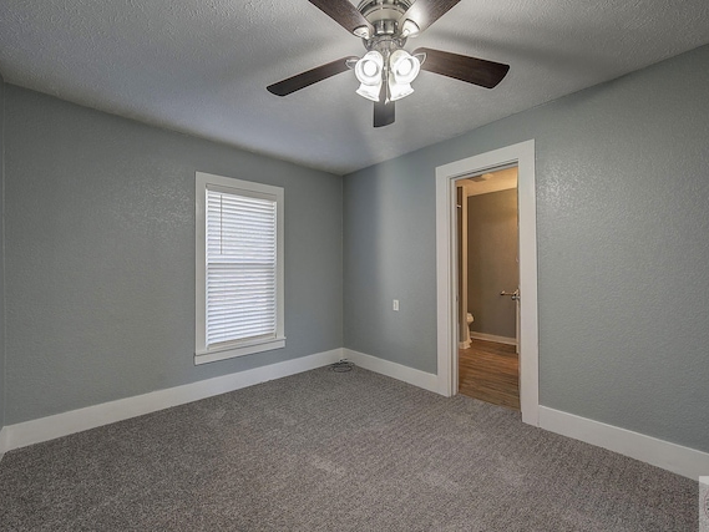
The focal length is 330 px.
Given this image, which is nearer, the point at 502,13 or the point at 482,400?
the point at 502,13

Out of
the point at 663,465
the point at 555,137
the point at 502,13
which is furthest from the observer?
the point at 555,137

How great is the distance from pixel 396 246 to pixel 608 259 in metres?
1.88

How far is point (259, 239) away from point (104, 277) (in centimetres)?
136

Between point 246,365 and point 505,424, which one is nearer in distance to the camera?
point 505,424

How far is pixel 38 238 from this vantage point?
237cm

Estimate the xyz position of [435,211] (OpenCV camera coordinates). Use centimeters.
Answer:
(79, -53, 320)

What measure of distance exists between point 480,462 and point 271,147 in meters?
3.14

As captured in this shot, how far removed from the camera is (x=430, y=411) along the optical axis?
9.06 ft

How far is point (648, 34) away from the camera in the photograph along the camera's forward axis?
1.70m

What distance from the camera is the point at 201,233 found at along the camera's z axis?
3120 millimetres

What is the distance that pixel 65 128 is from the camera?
2481mm

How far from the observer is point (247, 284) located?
346 centimetres

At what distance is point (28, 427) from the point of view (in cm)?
231

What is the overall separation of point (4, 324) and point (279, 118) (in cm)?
234

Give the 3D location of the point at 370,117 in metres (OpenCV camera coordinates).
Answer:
(0.13, -1.17, 2.64)

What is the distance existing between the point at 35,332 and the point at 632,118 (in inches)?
165

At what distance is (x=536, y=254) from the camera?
8.16ft

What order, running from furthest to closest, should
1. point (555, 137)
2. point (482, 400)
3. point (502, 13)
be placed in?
1. point (482, 400)
2. point (555, 137)
3. point (502, 13)

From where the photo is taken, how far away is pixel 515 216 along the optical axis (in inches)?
209

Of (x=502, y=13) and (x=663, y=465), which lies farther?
(x=663, y=465)

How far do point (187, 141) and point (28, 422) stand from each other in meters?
2.41

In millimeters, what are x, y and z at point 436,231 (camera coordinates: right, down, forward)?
(793, -334, 3178)
